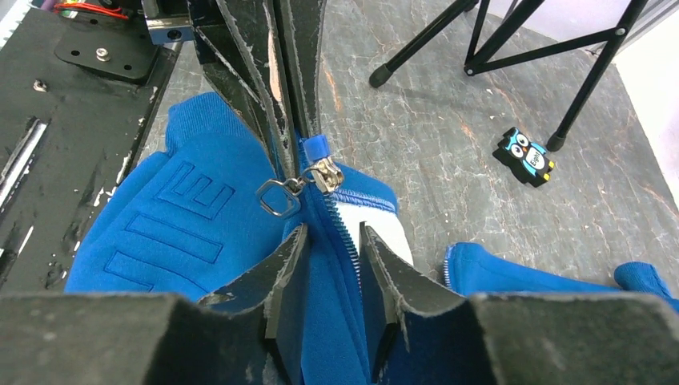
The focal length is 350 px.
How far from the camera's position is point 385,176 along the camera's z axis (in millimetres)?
353

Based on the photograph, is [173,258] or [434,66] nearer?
[173,258]

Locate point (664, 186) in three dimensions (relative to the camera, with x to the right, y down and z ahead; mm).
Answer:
(495, -11, 520)

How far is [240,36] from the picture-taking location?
0.113 meters

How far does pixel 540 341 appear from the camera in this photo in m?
0.031

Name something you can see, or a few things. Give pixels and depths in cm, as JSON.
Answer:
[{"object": "slider", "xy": [323, 174], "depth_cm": 12.3}]

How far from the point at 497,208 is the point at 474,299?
390 millimetres

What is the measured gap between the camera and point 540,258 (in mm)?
376

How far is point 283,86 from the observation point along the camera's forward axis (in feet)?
0.403

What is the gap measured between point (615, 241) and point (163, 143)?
524 millimetres

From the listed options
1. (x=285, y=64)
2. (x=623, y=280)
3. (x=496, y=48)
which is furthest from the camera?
(x=496, y=48)

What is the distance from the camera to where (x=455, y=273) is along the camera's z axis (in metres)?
0.299

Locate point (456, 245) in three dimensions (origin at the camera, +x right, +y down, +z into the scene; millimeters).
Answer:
(105, 46, 306)

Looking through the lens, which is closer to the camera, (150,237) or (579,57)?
(150,237)

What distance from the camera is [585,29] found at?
647 millimetres

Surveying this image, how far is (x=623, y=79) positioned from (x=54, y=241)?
0.861m

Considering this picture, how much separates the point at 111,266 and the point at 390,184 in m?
0.244

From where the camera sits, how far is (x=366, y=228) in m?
0.138
